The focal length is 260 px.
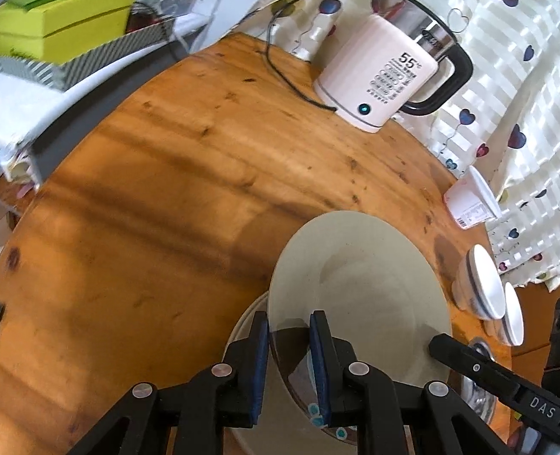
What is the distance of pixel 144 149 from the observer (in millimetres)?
196

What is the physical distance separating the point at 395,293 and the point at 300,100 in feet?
1.00

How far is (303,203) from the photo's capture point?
24.7 cm

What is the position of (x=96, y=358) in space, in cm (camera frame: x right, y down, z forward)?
(-11.0, 7.3, 11.1)

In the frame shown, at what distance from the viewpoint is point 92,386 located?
3.99 inches

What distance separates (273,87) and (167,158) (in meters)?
0.22

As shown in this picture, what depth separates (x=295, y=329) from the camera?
4.48 inches

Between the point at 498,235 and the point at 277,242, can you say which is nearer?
the point at 277,242

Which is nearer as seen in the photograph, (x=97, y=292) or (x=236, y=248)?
(x=97, y=292)

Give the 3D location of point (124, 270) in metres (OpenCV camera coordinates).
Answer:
(-0.101, 0.025, 0.146)

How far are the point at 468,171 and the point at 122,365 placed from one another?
1.827ft

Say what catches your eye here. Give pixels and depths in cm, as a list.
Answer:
- pale green plate [358, 283]: 15.6 cm
- wooden table [140, 223]: 16.6 cm
- yogurt cup [470, 200]: 38.3 cm
- white kettle [379, 78]: 32.0 cm

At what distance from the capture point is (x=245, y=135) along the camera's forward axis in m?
0.26

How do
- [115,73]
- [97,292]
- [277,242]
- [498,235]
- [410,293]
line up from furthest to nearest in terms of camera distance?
[498,235] > [115,73] > [277,242] > [410,293] > [97,292]

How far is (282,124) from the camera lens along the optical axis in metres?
0.30

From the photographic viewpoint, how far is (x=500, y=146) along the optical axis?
477 mm

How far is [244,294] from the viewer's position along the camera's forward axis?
17.7cm

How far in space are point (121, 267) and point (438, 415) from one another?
0.18 m
